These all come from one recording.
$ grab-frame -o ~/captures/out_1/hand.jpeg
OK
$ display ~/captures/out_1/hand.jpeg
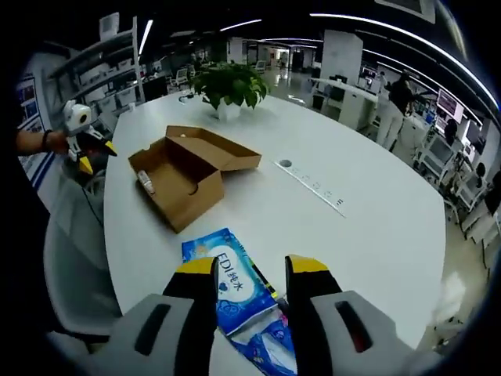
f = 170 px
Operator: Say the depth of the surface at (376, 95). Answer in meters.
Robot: 3.212 metres
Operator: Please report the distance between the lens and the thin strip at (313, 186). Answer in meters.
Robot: 0.449 metres
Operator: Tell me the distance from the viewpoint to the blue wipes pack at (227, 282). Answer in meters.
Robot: 0.238 metres
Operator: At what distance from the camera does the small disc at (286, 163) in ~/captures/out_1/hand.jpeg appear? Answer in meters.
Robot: 0.522 metres
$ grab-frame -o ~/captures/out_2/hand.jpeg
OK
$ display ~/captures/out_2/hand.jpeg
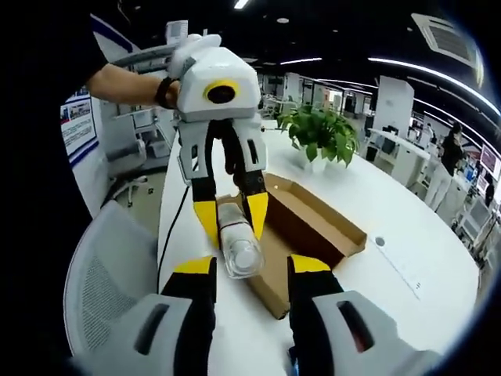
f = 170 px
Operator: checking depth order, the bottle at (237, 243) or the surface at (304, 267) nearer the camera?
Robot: the surface at (304, 267)
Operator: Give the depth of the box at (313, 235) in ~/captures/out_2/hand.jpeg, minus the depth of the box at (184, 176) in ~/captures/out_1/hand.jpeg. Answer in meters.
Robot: -0.151 metres
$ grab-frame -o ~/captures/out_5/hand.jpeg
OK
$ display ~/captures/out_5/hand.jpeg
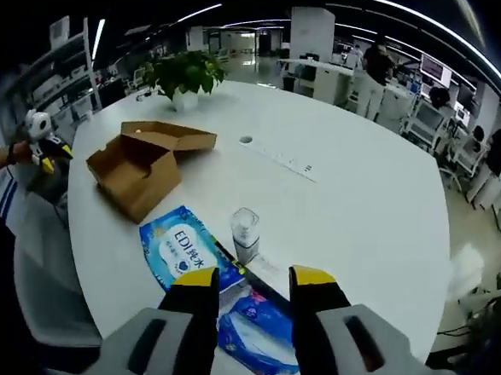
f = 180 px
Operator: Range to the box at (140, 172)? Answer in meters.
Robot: 0.448 metres
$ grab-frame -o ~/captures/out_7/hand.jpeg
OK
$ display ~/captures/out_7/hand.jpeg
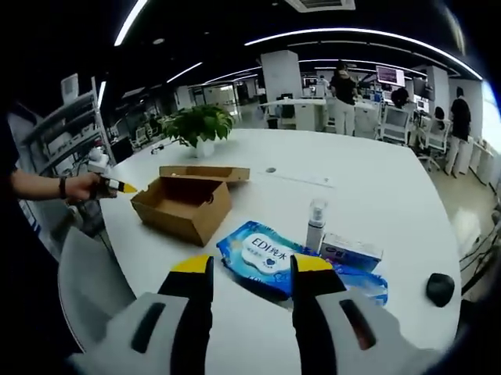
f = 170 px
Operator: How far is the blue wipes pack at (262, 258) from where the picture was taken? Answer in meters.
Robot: 0.275 metres
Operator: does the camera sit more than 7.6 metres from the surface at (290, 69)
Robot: no
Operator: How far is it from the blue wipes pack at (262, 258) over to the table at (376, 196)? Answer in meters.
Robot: 0.392 metres
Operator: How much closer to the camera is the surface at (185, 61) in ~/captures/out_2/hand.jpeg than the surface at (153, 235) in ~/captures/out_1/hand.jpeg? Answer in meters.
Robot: 0.226 metres
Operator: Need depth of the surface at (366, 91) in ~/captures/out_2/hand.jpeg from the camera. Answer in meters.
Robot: 4.127 metres
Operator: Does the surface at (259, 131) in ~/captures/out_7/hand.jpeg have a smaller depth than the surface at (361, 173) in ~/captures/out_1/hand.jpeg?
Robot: no
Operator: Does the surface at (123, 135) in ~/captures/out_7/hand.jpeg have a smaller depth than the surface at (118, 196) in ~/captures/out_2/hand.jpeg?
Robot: no
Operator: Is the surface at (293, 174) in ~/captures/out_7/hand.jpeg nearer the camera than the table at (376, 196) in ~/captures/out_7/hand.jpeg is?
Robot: no
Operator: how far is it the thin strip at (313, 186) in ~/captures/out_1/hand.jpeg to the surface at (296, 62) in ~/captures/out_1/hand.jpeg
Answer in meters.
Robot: 6.425 metres
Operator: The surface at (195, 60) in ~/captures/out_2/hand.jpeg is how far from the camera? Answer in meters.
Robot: 0.101 metres
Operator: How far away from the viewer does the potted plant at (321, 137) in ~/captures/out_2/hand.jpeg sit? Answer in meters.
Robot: 0.586 metres
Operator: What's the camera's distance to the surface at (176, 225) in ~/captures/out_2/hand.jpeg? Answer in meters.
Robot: 0.427 metres
